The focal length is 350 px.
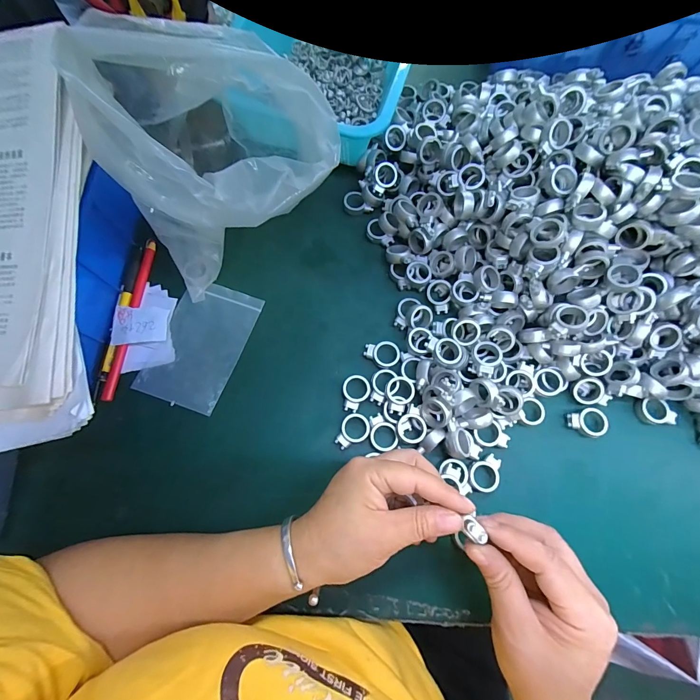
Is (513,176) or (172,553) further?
(513,176)

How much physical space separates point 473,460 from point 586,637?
134mm

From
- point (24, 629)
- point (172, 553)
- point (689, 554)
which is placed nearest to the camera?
point (24, 629)

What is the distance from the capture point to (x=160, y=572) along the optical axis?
22.8cm

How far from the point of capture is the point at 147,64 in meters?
0.24

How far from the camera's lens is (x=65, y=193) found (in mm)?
239

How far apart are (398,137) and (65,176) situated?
1.025 ft

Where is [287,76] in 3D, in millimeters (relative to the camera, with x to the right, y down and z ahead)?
(-48, -210, 267)

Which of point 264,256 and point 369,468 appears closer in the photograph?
point 369,468

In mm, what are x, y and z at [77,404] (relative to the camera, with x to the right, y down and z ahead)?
(-174, 35, 223)

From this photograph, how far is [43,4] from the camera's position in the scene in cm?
27.0

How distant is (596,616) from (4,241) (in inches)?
17.26

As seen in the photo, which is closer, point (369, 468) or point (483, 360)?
point (369, 468)

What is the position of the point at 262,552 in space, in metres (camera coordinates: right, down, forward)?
(-0.056, 0.131, 0.226)

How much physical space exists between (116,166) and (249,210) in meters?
0.09

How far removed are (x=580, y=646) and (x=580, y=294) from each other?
265 millimetres

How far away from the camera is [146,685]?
0.521 feet

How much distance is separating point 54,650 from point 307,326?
0.27 m

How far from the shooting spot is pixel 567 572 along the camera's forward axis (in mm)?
207

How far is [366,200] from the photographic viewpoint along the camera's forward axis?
0.38 meters

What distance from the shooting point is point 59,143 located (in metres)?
0.24

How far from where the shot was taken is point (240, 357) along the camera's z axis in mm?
339

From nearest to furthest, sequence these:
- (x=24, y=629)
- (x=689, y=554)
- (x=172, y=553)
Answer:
(x=24, y=629)
(x=172, y=553)
(x=689, y=554)
